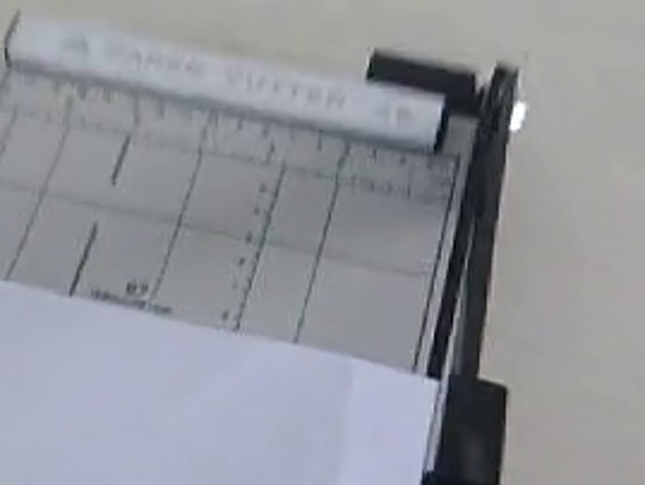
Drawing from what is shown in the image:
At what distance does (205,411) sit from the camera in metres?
0.385

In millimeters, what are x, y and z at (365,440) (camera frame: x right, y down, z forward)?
(14, 64, 382)

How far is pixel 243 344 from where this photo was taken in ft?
1.301

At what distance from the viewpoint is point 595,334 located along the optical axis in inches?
17.65

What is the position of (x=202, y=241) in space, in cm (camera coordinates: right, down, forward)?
(-4.3, 0.0, 41.8)

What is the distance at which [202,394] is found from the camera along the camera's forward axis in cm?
38.8

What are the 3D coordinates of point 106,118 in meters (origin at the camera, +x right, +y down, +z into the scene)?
(-0.081, -0.047, 0.443)

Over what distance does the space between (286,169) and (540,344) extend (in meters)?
0.115

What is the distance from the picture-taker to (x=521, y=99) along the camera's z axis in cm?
50.1

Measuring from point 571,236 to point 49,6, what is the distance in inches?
9.59

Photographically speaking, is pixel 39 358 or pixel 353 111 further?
pixel 353 111

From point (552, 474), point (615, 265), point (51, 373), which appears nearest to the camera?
point (51, 373)

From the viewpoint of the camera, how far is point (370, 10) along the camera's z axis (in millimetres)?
522

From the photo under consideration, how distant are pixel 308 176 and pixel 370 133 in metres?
0.028

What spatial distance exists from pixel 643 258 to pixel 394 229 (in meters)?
0.107

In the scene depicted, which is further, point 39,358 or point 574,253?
point 574,253

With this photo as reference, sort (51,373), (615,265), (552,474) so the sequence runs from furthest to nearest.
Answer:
(615,265) > (552,474) > (51,373)

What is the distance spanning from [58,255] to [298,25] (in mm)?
164

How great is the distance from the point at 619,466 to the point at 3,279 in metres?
0.226

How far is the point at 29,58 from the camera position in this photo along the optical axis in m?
0.447

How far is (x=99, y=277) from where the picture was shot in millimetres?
410

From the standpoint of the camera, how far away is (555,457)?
16.68 inches

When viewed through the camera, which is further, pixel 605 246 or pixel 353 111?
pixel 605 246
